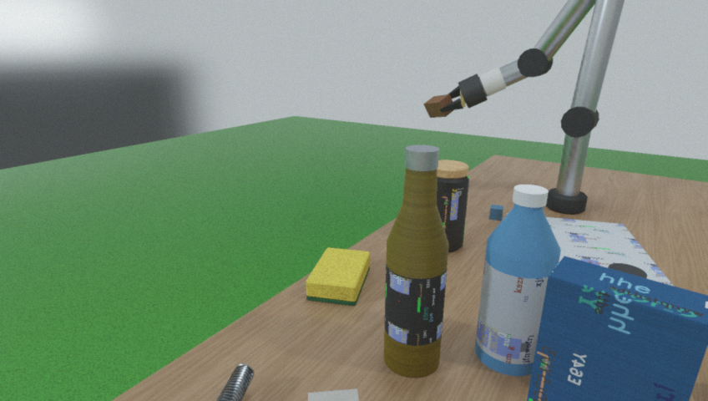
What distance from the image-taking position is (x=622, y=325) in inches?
10.17

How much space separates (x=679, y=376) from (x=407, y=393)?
230 millimetres

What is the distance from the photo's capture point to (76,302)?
172.0 centimetres

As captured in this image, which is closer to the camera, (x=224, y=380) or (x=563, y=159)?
(x=224, y=380)

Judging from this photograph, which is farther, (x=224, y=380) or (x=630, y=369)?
(x=224, y=380)

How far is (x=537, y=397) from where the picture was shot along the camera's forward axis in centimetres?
31.0

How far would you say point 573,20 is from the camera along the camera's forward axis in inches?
31.45

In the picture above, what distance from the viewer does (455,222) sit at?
0.672 meters

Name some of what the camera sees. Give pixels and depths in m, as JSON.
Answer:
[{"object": "sponge", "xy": [338, 276], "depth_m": 0.562}, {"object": "bottle", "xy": [416, 271], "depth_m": 0.389}, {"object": "cube", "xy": [496, 212], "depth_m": 0.820}]

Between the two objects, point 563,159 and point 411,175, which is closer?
point 411,175

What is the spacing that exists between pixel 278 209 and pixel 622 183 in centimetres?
203.8

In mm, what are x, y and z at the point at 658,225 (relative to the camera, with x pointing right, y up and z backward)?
(578, -47, -801)

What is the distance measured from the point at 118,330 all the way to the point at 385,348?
1.458m

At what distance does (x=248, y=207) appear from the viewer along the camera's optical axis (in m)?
2.756

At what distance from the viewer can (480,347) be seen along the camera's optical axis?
45.0cm

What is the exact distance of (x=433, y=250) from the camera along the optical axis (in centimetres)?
38.5

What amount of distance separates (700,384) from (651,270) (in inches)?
9.98

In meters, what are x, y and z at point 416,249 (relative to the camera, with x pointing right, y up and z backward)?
(0.057, -0.044, -0.383)
